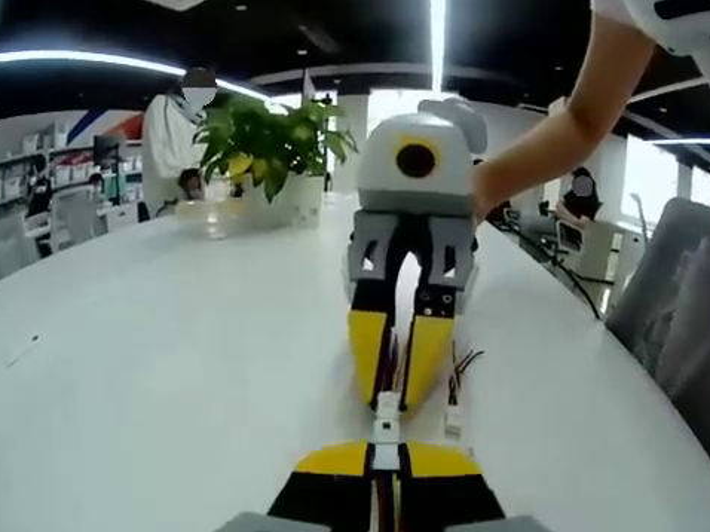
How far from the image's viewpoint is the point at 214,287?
349mm

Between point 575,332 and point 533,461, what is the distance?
7.36 inches

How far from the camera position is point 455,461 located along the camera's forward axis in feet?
0.265

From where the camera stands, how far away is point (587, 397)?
0.512 feet

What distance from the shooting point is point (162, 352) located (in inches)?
8.27

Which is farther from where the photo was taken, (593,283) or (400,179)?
(593,283)

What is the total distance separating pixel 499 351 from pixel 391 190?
5.90 inches

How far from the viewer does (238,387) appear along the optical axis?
18.1 centimetres

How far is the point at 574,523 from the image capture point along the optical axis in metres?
0.075

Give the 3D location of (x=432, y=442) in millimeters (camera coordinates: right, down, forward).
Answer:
(38, 90, 139)

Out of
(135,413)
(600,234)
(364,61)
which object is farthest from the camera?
(364,61)

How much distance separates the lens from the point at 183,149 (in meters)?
1.268

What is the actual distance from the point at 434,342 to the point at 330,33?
4683 mm

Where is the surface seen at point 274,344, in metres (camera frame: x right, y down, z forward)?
(-0.064, 0.059, 0.232)

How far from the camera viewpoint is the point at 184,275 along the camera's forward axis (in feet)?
1.287

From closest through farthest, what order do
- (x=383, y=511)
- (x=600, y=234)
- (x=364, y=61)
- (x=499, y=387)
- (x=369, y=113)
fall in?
(x=383, y=511)
(x=499, y=387)
(x=600, y=234)
(x=364, y=61)
(x=369, y=113)

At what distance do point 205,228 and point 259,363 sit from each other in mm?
556

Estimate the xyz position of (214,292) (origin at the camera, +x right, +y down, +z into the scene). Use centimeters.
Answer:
(-16.2, 2.6, 33.5)

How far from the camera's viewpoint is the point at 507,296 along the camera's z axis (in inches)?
13.18

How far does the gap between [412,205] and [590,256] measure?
3672 mm

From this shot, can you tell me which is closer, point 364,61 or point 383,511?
point 383,511

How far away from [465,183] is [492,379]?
0.130 meters

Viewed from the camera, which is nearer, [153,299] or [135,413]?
[135,413]
